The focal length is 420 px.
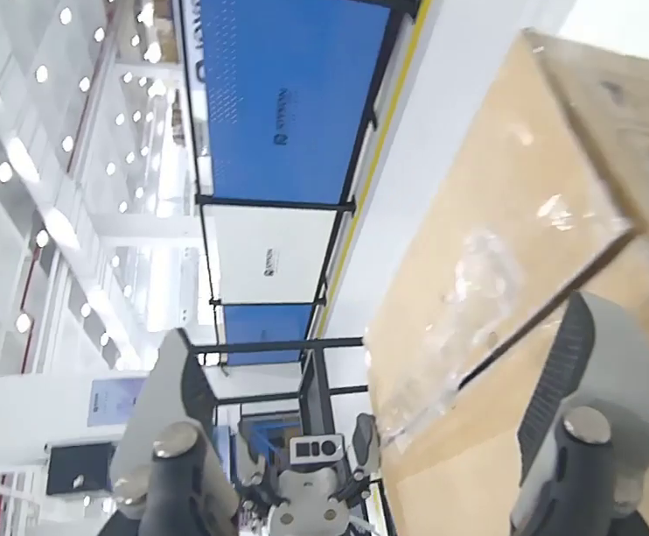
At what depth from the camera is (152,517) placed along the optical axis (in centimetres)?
7.4

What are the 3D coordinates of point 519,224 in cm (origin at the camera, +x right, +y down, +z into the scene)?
(8.3, -1.6, 17.4)

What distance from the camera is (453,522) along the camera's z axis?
0.822 ft

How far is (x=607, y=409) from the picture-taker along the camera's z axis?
73 millimetres

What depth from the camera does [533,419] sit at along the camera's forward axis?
9.0 cm

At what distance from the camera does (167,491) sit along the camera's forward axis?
7.8 centimetres

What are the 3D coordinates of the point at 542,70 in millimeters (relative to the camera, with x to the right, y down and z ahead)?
(91, -82, 169)

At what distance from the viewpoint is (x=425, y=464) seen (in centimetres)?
28.8

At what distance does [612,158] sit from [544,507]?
0.134 meters

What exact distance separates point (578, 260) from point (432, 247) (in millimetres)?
124

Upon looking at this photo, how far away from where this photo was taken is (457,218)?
0.765 ft

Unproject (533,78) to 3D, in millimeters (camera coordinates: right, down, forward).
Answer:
(89, -80, 174)

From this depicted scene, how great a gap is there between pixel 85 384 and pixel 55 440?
0.434 meters

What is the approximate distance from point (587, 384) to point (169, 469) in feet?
0.271

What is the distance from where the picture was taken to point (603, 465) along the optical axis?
6.4 cm

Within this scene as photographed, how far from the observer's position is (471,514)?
229 mm
